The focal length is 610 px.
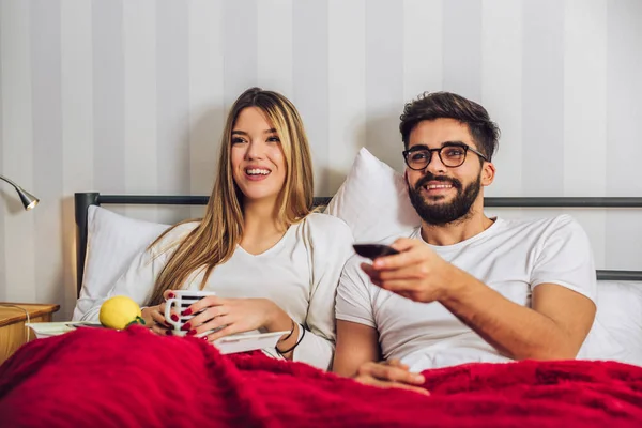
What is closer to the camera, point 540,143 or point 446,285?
point 446,285

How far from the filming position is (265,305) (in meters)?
1.48

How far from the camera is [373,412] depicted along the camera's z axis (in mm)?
850

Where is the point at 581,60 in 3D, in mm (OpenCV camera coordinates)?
(755, -445, 1776)

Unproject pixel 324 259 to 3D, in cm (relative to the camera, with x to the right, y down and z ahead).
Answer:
(1, 12, 164)

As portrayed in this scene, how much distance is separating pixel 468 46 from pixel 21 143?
1594 millimetres

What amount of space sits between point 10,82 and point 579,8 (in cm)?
194

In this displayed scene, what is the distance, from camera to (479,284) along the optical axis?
1165mm

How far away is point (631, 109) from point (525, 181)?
0.35m

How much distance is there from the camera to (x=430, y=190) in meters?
1.53

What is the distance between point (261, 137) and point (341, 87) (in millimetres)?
362

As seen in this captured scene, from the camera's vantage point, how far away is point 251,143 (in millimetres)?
1729

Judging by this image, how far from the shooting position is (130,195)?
2.11 meters

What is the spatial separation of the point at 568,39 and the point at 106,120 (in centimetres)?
153

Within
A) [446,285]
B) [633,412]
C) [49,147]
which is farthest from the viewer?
[49,147]

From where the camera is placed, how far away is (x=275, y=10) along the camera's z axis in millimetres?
1993

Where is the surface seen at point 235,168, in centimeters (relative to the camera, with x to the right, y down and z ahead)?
(-24, -13, 174)

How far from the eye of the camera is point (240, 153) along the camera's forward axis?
174 centimetres

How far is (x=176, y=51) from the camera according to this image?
2.07m

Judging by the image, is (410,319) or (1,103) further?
(1,103)

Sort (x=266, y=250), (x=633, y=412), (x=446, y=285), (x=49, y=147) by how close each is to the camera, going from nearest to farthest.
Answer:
(x=633, y=412), (x=446, y=285), (x=266, y=250), (x=49, y=147)

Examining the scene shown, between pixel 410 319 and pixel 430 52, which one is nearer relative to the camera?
pixel 410 319

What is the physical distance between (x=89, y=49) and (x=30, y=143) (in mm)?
406
